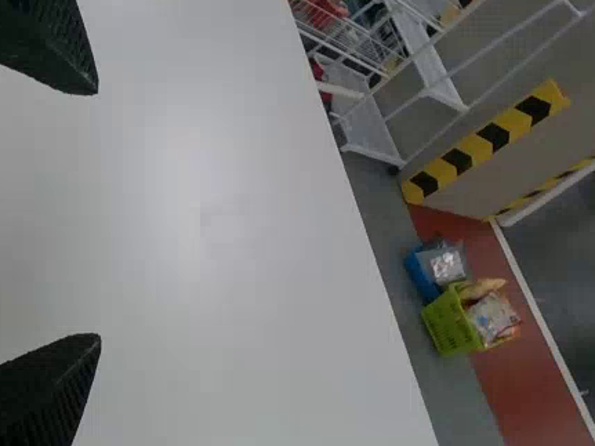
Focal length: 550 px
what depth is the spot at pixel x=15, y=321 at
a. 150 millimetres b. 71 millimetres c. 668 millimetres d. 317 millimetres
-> d
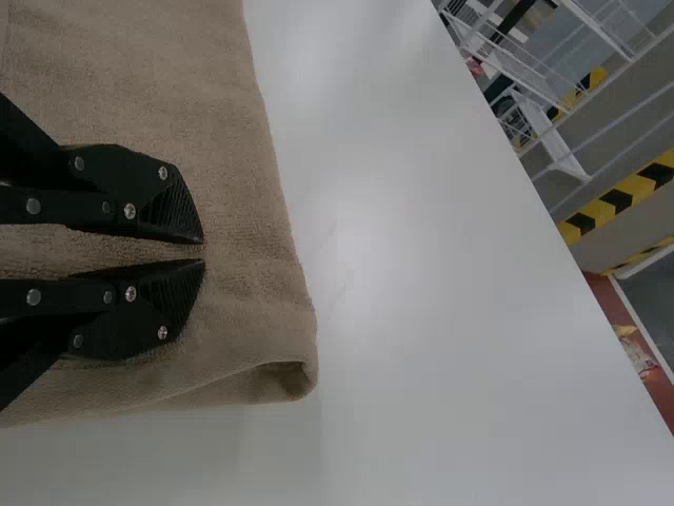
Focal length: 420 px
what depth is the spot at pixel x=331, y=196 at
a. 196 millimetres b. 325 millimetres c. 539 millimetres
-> b
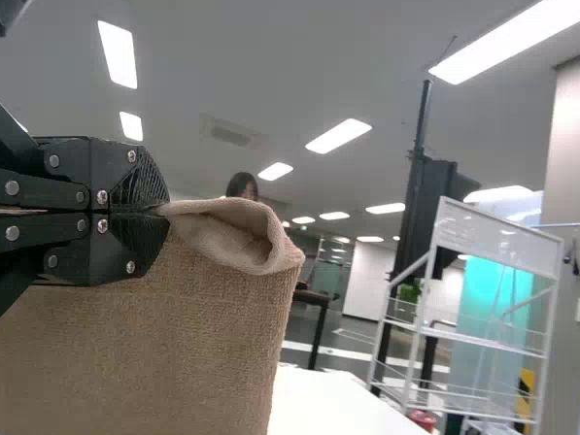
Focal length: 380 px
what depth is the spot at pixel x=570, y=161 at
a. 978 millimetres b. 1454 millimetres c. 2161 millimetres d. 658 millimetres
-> c
